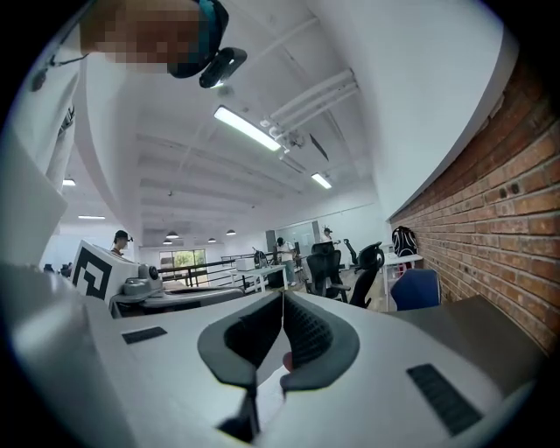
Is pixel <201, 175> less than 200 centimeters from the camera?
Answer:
No.
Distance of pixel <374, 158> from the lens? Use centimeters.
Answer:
231.4 centimeters.
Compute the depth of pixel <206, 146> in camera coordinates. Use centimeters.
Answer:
243.5 centimeters.
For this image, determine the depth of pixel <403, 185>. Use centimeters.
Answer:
110.1 centimeters.
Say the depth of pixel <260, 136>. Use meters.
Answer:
1.892 meters.
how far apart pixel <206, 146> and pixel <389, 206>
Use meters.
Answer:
4.149 meters.
